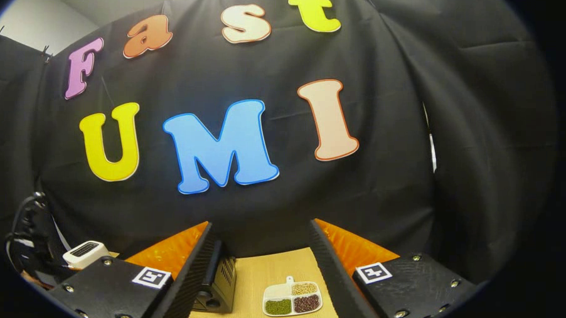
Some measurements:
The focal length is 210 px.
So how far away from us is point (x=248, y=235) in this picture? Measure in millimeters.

664 mm

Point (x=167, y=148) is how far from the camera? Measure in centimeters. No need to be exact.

60 cm

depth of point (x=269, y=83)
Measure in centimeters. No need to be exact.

63 cm

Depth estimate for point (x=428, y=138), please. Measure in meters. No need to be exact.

0.66 m

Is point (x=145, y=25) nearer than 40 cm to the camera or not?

no

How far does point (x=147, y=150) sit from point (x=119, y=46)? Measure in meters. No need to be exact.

0.56 m

